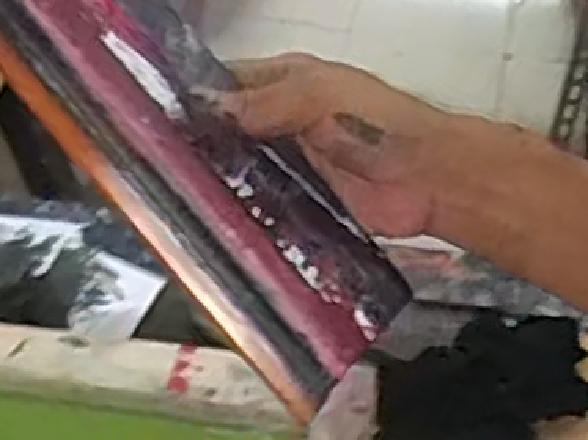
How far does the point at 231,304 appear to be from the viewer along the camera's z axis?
15.18 inches

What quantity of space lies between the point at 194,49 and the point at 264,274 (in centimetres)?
11.1

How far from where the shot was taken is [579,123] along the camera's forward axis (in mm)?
1545

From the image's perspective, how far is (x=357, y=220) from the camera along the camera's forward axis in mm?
435

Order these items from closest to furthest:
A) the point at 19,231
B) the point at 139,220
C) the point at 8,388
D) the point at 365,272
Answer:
the point at 139,220 → the point at 365,272 → the point at 8,388 → the point at 19,231

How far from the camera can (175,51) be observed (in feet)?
1.384

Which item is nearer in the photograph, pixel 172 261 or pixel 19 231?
pixel 172 261

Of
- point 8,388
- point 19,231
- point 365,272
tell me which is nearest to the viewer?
point 365,272

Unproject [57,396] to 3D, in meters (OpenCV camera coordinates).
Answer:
(-0.138, 0.103, 0.554)

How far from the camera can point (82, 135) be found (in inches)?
14.98

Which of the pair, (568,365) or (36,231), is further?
(36,231)

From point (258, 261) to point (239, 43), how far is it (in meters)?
1.439

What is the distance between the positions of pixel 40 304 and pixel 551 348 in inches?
12.99

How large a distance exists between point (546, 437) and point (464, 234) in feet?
0.715

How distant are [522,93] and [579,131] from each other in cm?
26.8

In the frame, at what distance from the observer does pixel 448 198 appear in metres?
0.413

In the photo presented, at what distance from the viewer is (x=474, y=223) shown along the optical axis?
0.418m

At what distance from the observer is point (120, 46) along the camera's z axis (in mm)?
407

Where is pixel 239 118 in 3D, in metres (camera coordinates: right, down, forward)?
(-0.023, -0.043, 0.401)

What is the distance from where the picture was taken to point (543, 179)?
0.409m

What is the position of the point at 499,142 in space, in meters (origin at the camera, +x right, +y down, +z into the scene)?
(0.089, -0.034, 0.412)

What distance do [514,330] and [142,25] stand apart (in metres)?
0.318

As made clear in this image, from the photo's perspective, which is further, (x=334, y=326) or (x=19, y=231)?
(x=19, y=231)
